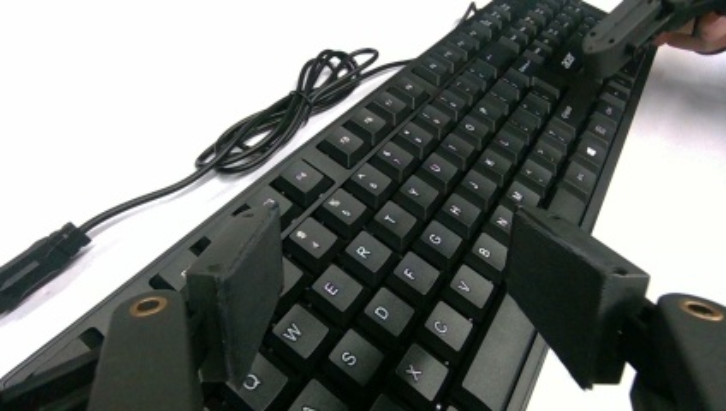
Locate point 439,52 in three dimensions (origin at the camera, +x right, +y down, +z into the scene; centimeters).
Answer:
(4.7, -9.6, 23.1)

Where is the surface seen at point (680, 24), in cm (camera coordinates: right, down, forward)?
(16.7, -9.5, 19.4)

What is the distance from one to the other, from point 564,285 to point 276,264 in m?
0.07

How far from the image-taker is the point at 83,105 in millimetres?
187

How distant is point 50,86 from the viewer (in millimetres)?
191

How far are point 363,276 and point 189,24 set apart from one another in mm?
213

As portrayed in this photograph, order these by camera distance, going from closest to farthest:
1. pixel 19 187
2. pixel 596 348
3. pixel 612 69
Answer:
1. pixel 596 348
2. pixel 19 187
3. pixel 612 69

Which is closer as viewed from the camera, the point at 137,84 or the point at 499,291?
the point at 499,291

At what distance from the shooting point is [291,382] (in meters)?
0.11

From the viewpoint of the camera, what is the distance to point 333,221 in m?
0.15

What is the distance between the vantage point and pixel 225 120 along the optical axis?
19.6cm

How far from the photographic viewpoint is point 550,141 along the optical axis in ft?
0.65

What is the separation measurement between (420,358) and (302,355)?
38 millimetres

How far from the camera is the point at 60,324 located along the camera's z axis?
128 mm

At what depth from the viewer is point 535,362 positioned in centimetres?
13.2

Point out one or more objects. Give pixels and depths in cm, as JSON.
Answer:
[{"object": "coil", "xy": [283, 120], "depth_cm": 18.6}]

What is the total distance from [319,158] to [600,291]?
0.12 m

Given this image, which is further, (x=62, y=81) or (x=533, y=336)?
(x=62, y=81)
